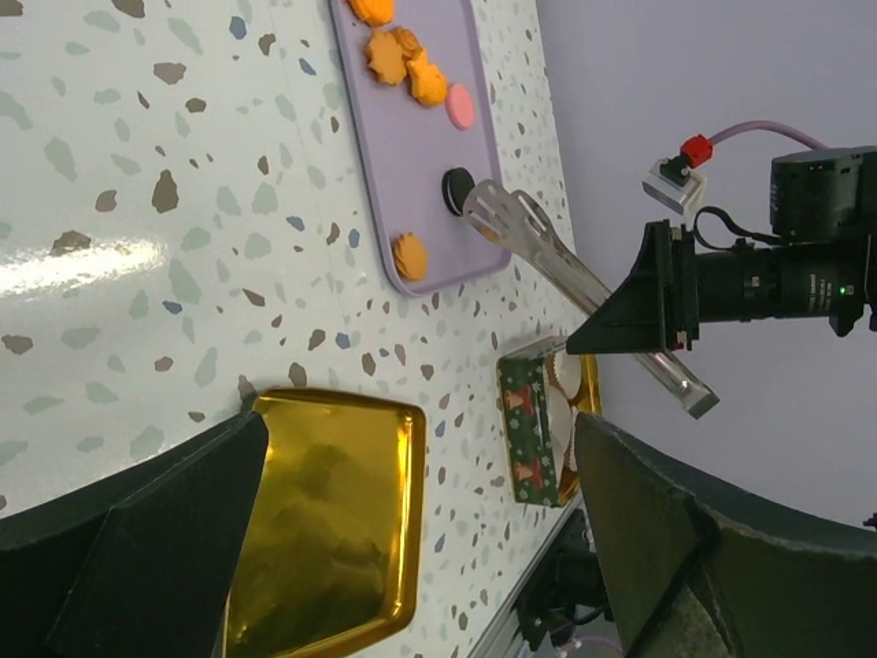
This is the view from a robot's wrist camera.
Would moving the gripper left in the camera's view bring it closer to the orange cookie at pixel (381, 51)?
Yes.
Which way, left or right, should a helper shove the orange cookie, as seen by the camera, so the gap between it and the gripper shrinks?
Right.
